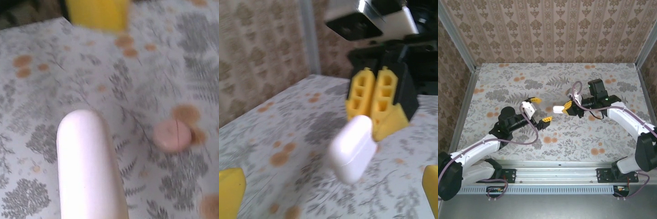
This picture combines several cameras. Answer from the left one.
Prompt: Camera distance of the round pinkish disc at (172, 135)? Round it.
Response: Approx. 34 centimeters.

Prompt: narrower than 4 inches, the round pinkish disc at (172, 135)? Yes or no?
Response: Yes.

